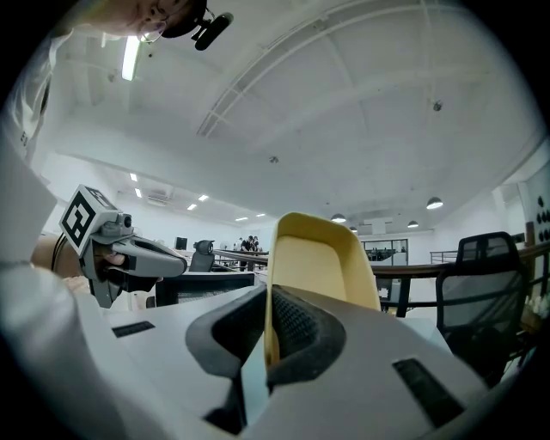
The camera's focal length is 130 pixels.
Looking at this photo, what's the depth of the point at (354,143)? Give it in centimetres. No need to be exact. 245
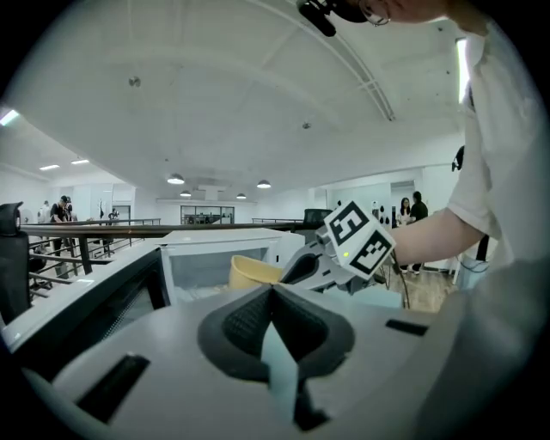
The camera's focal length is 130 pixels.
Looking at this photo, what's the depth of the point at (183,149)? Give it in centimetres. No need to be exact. 331
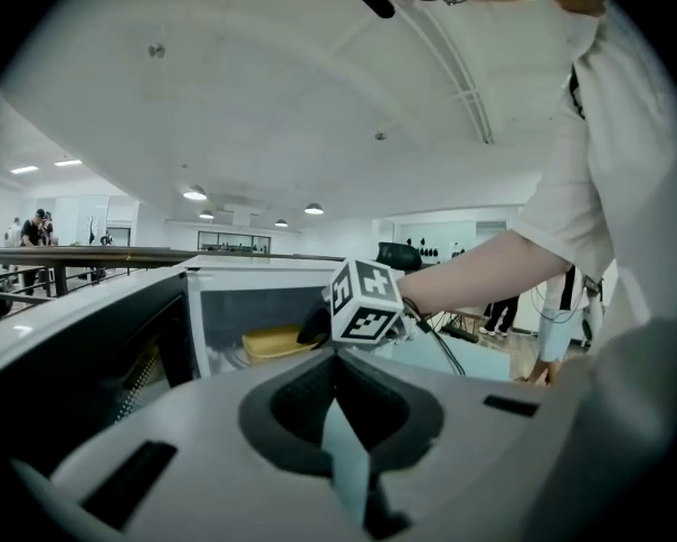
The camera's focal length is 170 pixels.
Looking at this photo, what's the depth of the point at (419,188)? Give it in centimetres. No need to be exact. 321
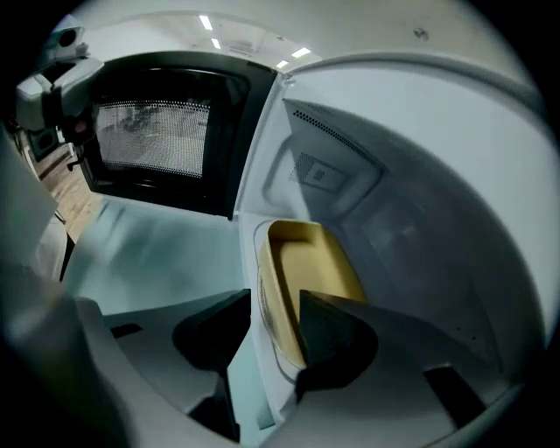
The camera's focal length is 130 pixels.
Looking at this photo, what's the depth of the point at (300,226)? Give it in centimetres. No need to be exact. 19
